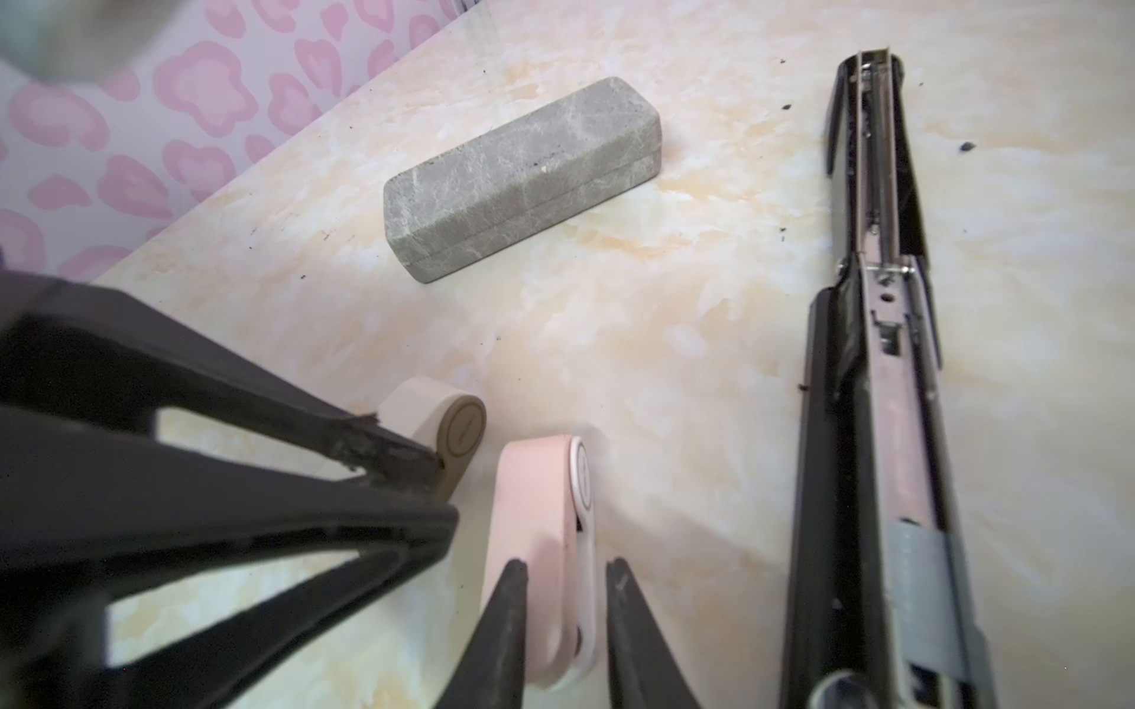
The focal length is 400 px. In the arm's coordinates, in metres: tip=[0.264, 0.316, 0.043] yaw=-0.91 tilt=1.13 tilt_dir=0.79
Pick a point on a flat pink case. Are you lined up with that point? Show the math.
Flat pink case: pixel (540, 522)
Spot straight below the gripper: (563, 583)
Offset right in the image ≈ -0.007 m
Offset up in the image ≈ 0.014 m
Image right, in the arm's axes = (cos(yaw), sin(yaw)) = (cos(-0.91), sin(-0.91)) = (0.614, -0.790)
Image up, in the arm's axes = (-sin(yaw), cos(yaw)) = (0.790, 0.614)
Move = offset right × image right + offset up × image up = -0.007 × (0.614, -0.790) + 0.014 × (0.790, 0.614) = (0.007, 0.014) m
Target = tip + move = (0.264, 0.316) + (0.007, 0.014) = (0.271, 0.330) m
Length of the move = √(0.007² + 0.014²) = 0.016 m
Lined up (within 0.02 m)? 0.016 < 0.02, so yes
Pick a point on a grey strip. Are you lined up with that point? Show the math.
Grey strip: pixel (921, 559)
Spot straight below the gripper: (563, 583)
Offset right in the image ≈ 0.080 m
Offset up in the image ≈ 0.001 m
Image right, in the arm's axes = (cos(yaw), sin(yaw)) = (cos(-0.91), sin(-0.91)) = (0.614, -0.790)
Image up, in the arm's axes = (-sin(yaw), cos(yaw)) = (0.790, 0.614)
Move = offset right × image right + offset up × image up = 0.080 × (0.614, -0.790) + 0.001 × (0.790, 0.614) = (0.050, -0.063) m
Target = tip + move = (0.264, 0.316) + (0.050, -0.063) = (0.314, 0.253) m
Length of the move = √(0.050² + (-0.063)²) = 0.080 m
Lined up (within 0.02 m)? 0.080 ≥ 0.02, so no
